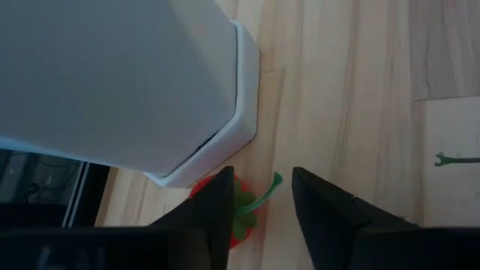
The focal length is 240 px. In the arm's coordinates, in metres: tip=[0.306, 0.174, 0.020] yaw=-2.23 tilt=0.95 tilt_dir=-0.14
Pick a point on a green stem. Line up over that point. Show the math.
Green stem: pixel (241, 217)
Spot straight below the gripper: (290, 191)
Offset right in the picture ≈ -0.025 m
Offset up in the picture ≈ -0.013 m
Picture right, in the arm's axes = (cos(yaw), sin(yaw)) = (cos(-2.23), sin(-2.23)) = (-0.612, -0.790)
Picture up, in the arm's axes = (-sin(yaw), cos(yaw)) = (0.790, -0.612)
Move = offset right · picture right + offset up · picture up = -0.025 · (-0.612, -0.790) + (-0.013) · (0.790, -0.612) = (0.005, 0.028) m
Target = tip + move = (0.306, 0.174) + (0.005, 0.028) = (0.311, 0.202) m
Length of the move = √(0.005² + 0.028²) = 0.028 m
Already lined up (within 0.02 m)? 0.028 ≥ 0.02, so no
